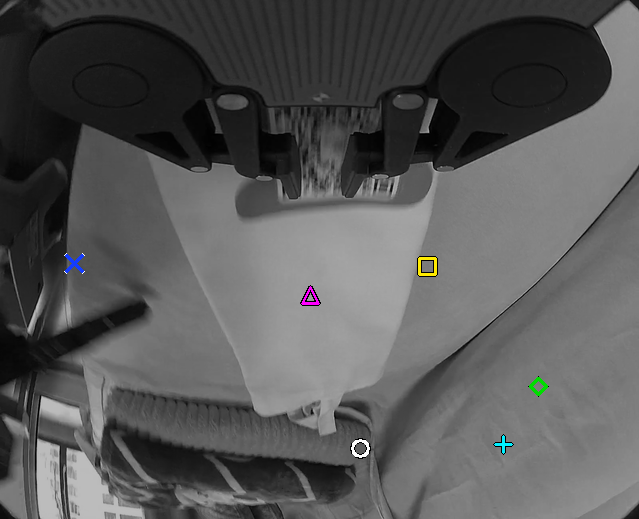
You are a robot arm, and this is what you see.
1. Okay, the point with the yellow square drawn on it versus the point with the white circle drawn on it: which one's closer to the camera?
the point with the yellow square drawn on it
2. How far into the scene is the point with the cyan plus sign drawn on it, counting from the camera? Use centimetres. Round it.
about 32 cm
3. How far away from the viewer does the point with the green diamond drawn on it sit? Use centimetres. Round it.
about 31 cm
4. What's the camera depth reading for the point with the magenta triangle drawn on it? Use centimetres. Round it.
about 24 cm
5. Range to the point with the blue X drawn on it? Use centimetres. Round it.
about 20 cm
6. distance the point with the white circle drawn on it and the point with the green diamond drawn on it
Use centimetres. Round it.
about 36 cm
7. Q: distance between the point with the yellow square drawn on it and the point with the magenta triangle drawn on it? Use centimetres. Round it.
about 12 cm
